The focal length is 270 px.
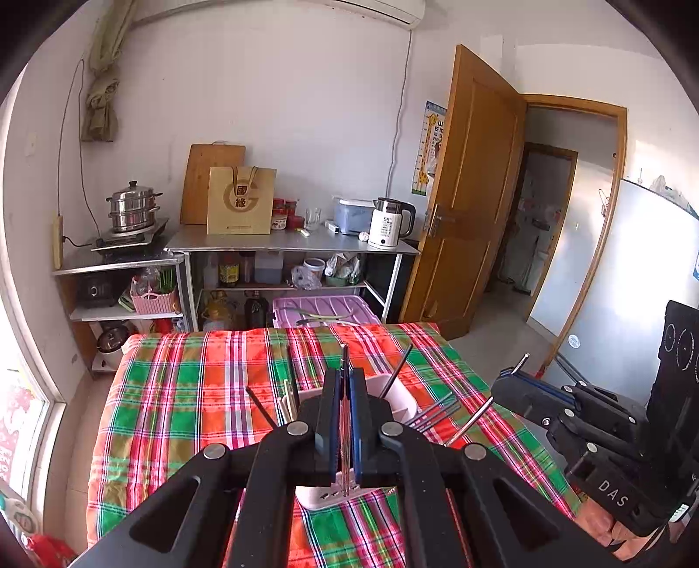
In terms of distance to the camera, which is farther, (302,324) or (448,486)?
(302,324)

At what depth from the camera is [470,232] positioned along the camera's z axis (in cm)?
147.0

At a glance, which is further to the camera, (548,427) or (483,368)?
(483,368)

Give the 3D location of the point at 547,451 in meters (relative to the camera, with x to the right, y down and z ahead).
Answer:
(0.399, 0.288, 0.360)

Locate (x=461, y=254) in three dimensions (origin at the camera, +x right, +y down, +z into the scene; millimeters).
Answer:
(705, -314, 1528)

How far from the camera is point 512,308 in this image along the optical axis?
2.82m

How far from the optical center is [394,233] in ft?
4.05

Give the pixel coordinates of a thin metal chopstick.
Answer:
(344, 363)

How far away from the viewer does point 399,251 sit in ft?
4.15

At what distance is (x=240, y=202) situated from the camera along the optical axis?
1.08 metres

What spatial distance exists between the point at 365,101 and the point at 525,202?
2.72 metres

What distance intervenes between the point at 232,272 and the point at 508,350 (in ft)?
7.20

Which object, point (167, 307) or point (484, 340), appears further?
point (484, 340)

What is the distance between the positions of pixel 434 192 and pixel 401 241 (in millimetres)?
321

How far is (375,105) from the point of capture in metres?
1.26

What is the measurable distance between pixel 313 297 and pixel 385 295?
413 millimetres

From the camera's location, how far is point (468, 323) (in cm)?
201.3

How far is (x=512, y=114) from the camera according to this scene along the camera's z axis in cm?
114.5
